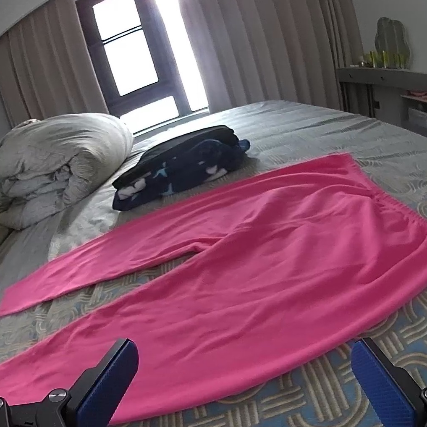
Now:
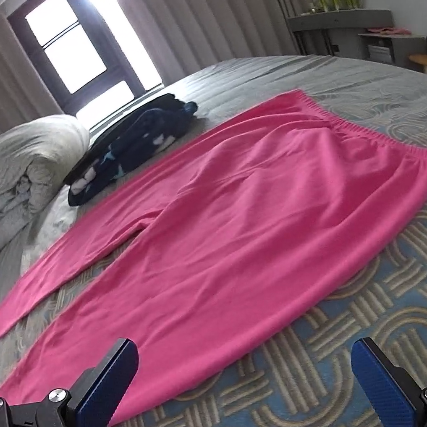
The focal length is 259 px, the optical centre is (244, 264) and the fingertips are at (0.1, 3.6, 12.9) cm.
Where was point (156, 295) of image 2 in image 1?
[208, 312]
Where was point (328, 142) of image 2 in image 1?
[369, 211]
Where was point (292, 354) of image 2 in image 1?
[325, 375]
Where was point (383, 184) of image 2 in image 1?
[409, 255]
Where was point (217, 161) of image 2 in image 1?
[271, 206]
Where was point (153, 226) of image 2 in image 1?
[209, 252]
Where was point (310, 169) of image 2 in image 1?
[351, 232]
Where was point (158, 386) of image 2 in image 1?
[202, 389]
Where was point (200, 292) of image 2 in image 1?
[251, 317]
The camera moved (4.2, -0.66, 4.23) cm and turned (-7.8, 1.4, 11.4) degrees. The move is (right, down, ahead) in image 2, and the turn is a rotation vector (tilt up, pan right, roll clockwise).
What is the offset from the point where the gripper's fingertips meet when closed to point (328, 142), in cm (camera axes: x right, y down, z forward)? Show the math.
Match in image 1: (369, 211)
Lens distortion: too large to triangulate
Depth by eye ≈ 23.3 cm
Right of the camera ≈ 8.6 cm
Down from the camera ≈ -12.4 cm
Offset = (right, down, depth) - fingertips = (8.6, -12.4, 23.3) - (0.1, 3.6, 12.9) = (8.5, -16.0, 10.4) cm
Would the fingertips close on that exact spot? no
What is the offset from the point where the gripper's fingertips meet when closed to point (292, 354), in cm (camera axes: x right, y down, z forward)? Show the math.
Match in image 1: (325, 375)
Lens distortion: too large to triangulate
Depth by eye ≈ 14.7 cm
Right of the camera ≈ 2.9 cm
Down from the camera ≈ 5.4 cm
Offset = (right, down, depth) - fingertips = (2.9, 5.4, 14.7) - (0.1, 3.6, 12.9) = (2.8, 1.8, 1.8) cm
Would the fingertips close on that exact spot? no
